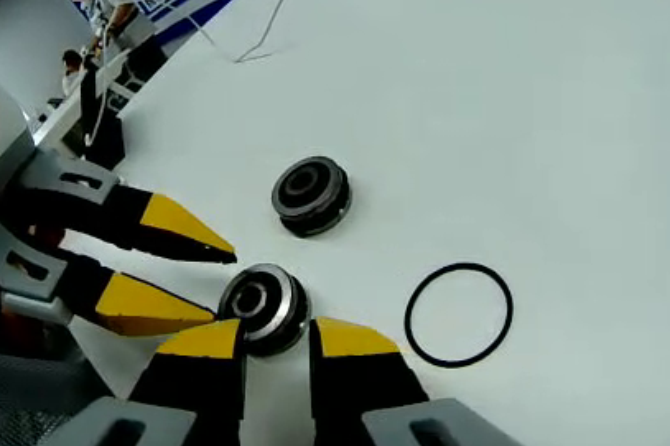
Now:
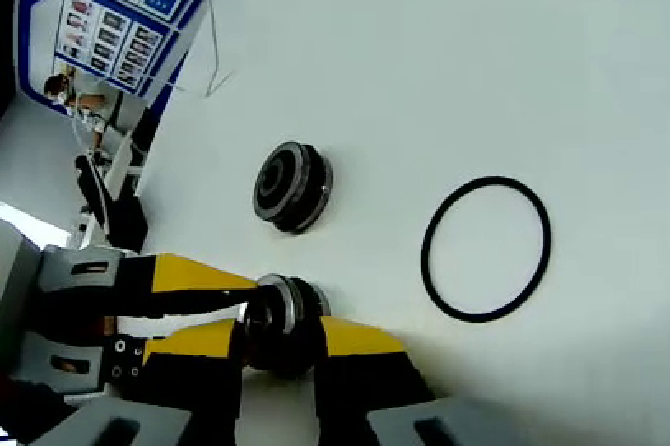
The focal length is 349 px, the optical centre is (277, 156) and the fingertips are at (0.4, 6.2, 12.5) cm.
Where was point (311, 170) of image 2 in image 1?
[340, 192]
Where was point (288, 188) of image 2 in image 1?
[315, 199]
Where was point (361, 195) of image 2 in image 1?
[369, 226]
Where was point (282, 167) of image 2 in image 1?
[315, 177]
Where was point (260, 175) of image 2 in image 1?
[288, 172]
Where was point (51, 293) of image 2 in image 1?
[33, 189]
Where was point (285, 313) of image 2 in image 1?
[280, 305]
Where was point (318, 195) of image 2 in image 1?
[335, 214]
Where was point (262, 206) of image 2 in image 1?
[283, 202]
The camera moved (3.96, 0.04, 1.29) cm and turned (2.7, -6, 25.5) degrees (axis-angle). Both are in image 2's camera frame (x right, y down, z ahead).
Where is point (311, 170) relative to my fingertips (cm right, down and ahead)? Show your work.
Same point in image 1: (340, 192)
Lens distortion: small
With the camera's turn undone = (340, 192) rotated by (-2.7, 6, -25.5) degrees = (391, 170)
Shift in x = 391 − 311 = 80 px
Pixels from centre = 391 − 277 = 114 px
Depth = (focal length × move right − pixels from centre × move ahead) ÷ shift = (349 × 3.96 − 114 × 1.29) ÷ 80 = (1382.04 − 147.06) ÷ 80 = 1234.98 ÷ 80 = 15.4 cm
Right of the camera = (x − centre x) × depth ÷ focal length = (311 − 277) × 15.4 ÷ 349 = 1.5 cm
Down from the camera = (y − centre y) × depth ÷ focal length = (170 − 156) × 15.4 ÷ 349 = 0.6 cm
Offset = (right, down, depth) − fingertips = (1.5, 0.6, 15.4) − (0.4, 6.2, 12.5) = (1.1, -5.6, 2.9) cm
If I closed now, would that point be between the fingertips? no
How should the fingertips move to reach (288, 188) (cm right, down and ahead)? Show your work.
Same point in image 1: (315, 199)
Lens distortion: small
With the camera's turn undone = (315, 199) rotated by (-2.7, 6, -25.5) degrees = (371, 187)
Shift in x = 371 − 288 = 83 px
Pixels from centre = 371 − 277 = 94 px
Depth = (focal length × move right − pixels from centre × move ahead) ÷ shift = (349 × 3.96 − 94 × 1.29) ÷ 83 = (1382.04 − 121.26) ÷ 83 = 1260.78 ÷ 83 = 15.2 cm
Right of the camera = (x − centre x) × depth ÷ focal length = (288 − 277) × 15.2 ÷ 349 = 0.5 cm
Down from the camera = (y − centre y) × depth ÷ focal length = (188 − 156) × 15.2 ÷ 349 = 1.4 cm
Offset = (right, down, depth) − fingertips = (0.5, 1.4, 15.2) − (0.4, 6.2, 12.5) = (0.1, -4.8, 2.7) cm
If I closed now, would that point be between the fingertips? no
